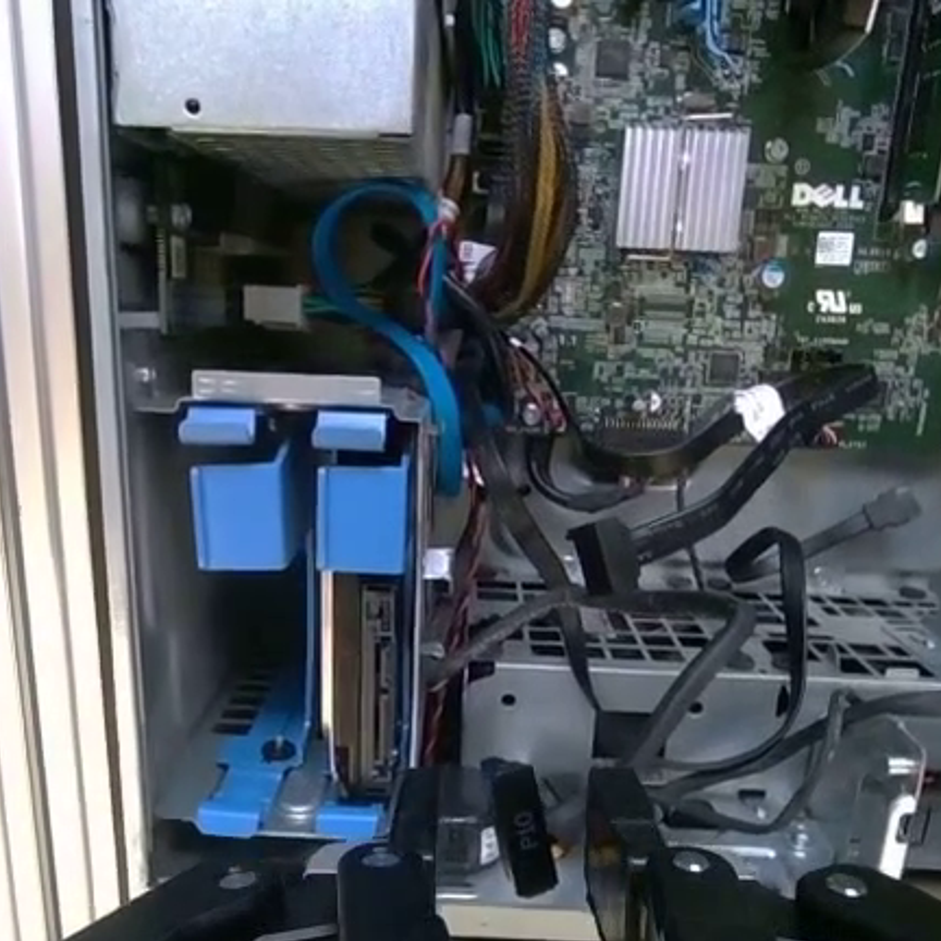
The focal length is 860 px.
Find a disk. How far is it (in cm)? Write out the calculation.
Pixel: (360, 687)
Endpoints: (332, 685), (393, 685)
Apparent size = 393 - 332 = 61 px
Actual size ≈ 1.6 cm
Depth = focal length * actual size / apparent size = 860 * 1.6 / 61 = 22.6 cm
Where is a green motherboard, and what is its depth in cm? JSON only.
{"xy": [726, 286], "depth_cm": 31.7}
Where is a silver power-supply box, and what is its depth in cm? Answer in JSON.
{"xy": [258, 53], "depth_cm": 17.2}
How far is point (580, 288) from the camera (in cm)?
31.9
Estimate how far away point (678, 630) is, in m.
0.309
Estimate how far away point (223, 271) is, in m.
0.225
